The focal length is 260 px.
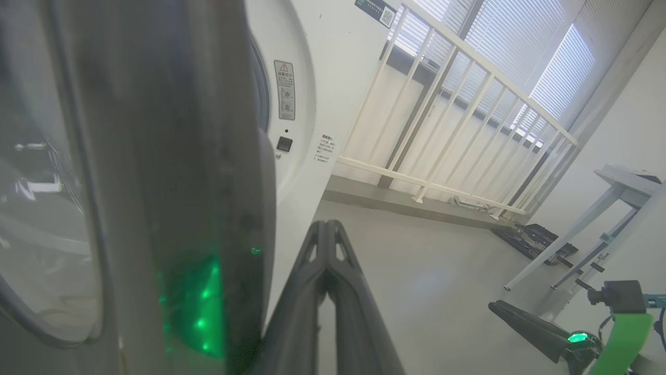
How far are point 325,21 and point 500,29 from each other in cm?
164.5

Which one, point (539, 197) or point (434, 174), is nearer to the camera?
point (434, 174)

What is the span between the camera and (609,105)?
1954 mm

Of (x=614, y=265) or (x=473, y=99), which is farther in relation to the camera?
(x=473, y=99)

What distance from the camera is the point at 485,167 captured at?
1.81 metres

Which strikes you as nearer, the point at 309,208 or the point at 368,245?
the point at 309,208

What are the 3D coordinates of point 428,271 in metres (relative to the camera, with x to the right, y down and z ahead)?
(0.423, 0.396, 1.118)

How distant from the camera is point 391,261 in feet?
3.56

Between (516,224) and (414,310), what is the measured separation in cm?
172.5

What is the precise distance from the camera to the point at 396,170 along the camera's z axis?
1.60 m

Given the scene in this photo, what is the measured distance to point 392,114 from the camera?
56.18 inches

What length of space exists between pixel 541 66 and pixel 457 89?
810 mm

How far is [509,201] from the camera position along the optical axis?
210.0 cm

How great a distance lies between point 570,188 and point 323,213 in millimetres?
2167

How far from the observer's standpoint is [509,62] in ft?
5.23

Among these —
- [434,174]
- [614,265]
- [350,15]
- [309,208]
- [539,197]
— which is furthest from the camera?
[539,197]

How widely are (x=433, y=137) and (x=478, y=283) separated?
2.712ft

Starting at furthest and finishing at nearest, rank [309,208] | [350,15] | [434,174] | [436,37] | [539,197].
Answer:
[539,197], [434,174], [436,37], [309,208], [350,15]

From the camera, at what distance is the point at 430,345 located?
29.89 inches

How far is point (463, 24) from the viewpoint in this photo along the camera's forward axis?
1.38m

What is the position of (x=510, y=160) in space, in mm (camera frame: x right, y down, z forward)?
(1318, -150, 1869)

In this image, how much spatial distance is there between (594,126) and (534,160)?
2.099 ft

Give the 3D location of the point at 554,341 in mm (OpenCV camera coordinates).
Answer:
(225, 162, 247)
